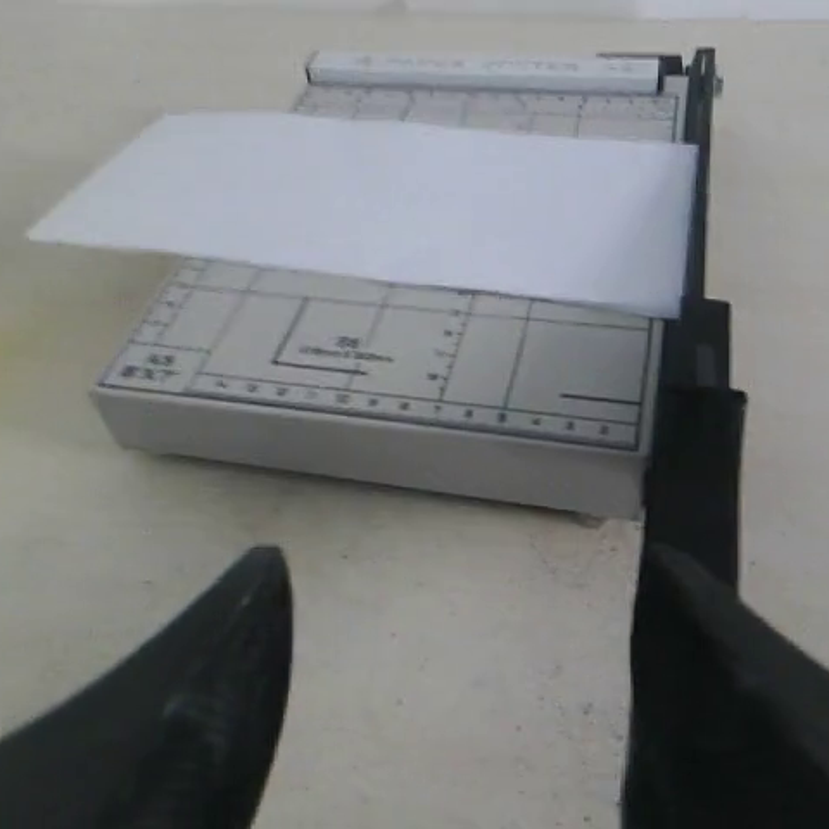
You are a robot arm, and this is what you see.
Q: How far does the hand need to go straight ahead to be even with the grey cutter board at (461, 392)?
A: Roughly 0.139 m ahead of the tips.
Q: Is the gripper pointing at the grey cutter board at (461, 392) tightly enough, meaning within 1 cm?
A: no
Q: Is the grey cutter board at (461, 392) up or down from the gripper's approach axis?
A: You'd move down.
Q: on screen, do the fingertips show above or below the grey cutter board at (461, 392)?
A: The fingertips appear below the grey cutter board at (461, 392) in the shot.
